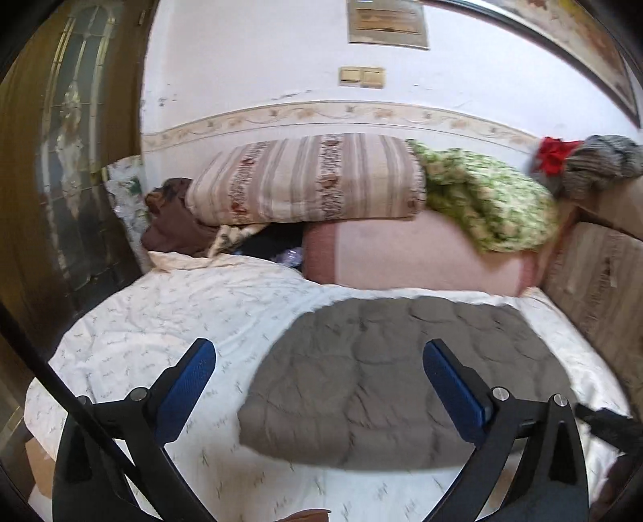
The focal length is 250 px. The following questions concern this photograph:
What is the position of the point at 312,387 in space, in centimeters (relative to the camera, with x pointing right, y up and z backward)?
(-0.9, -14.6, -28.0)

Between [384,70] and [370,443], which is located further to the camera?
[384,70]

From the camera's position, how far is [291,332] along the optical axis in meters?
0.416

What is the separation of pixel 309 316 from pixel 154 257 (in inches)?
21.33

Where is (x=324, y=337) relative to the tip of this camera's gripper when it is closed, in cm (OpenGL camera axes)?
(0.6, -7.2, -24.5)

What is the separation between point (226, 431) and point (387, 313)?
0.319 m

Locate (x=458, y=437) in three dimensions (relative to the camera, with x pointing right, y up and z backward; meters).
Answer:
(0.159, -0.194, -0.203)

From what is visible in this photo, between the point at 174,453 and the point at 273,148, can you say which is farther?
the point at 273,148

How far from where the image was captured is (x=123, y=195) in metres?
0.756

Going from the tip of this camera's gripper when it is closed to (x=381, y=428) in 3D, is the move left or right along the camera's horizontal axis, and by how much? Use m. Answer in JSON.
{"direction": "right", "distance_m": 0.068}

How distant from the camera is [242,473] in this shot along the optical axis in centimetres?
22.7

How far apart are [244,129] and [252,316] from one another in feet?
2.525

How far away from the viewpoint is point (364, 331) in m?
0.373

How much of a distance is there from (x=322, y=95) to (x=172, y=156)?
0.754 metres

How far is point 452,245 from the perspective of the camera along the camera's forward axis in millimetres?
661

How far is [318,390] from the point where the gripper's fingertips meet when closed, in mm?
184

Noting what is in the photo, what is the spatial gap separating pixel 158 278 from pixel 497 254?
3.476 feet

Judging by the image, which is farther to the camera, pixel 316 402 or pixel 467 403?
pixel 316 402

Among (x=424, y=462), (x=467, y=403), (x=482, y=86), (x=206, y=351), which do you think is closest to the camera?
(x=467, y=403)

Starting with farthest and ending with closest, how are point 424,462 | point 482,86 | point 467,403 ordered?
1. point 482,86
2. point 424,462
3. point 467,403

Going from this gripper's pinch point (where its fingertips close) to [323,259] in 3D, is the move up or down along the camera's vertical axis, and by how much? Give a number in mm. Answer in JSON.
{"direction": "up", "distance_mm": 64}

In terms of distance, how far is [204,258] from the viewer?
2.358ft

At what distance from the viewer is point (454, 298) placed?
627 mm

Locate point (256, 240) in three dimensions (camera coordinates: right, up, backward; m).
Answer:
(-0.209, 0.093, -0.793)

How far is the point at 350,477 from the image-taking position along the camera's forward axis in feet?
0.754

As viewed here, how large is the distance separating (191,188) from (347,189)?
522mm

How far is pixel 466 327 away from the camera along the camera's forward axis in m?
0.358
